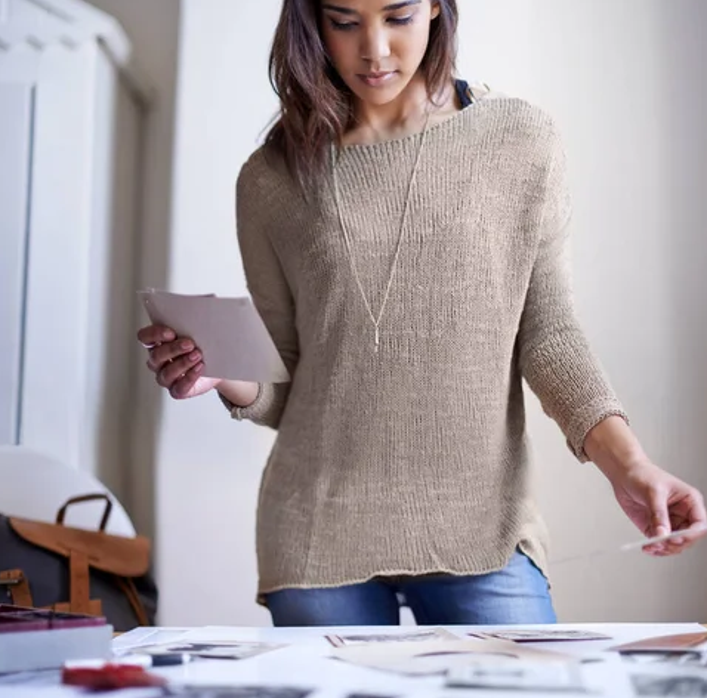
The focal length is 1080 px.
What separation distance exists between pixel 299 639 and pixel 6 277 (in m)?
1.30

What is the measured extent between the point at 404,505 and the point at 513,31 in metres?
1.22

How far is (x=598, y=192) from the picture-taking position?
6.61 feet

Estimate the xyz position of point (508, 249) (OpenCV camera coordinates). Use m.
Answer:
(0.18, -0.11, 1.22)

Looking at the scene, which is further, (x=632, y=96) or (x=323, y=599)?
(x=632, y=96)

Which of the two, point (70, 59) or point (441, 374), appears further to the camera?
point (70, 59)

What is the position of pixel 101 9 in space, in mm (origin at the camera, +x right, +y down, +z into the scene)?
(-542, -729, 2309)

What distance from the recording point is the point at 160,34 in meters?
2.28

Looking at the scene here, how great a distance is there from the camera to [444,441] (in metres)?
1.17

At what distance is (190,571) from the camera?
1985 millimetres

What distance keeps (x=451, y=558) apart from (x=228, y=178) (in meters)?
1.12

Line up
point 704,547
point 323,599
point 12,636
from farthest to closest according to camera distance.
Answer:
point 704,547, point 323,599, point 12,636

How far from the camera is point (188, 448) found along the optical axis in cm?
200

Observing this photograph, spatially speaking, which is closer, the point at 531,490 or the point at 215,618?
the point at 531,490

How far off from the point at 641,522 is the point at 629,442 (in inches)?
3.1

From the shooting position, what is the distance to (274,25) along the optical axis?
6.76ft

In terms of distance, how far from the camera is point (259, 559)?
123 centimetres

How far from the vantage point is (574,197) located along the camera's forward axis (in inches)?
79.8

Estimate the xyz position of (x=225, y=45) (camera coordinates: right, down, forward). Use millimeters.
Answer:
(-247, -587, 2075)

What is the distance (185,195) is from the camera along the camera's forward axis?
2.06m

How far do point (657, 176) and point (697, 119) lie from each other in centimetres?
13

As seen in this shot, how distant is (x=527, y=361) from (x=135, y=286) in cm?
125

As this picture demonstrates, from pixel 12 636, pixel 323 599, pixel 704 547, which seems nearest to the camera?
pixel 12 636
